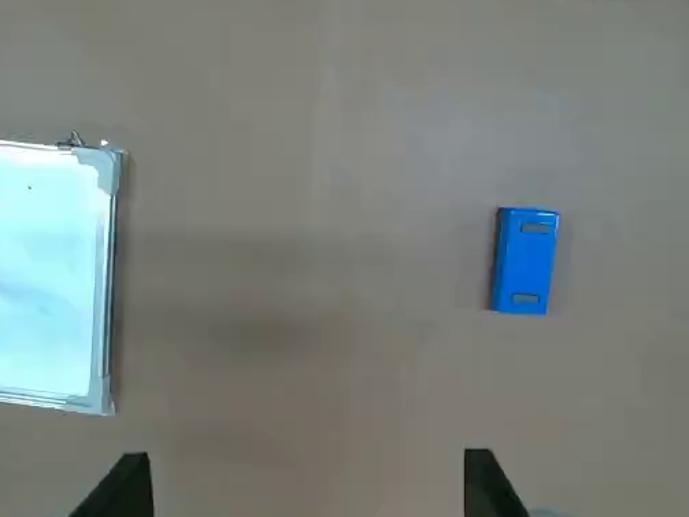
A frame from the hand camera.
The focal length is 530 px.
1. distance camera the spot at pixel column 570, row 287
573 mm.
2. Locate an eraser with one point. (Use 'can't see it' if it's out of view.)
column 528, row 261
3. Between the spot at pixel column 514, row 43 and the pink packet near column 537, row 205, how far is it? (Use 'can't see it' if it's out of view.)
can't see it
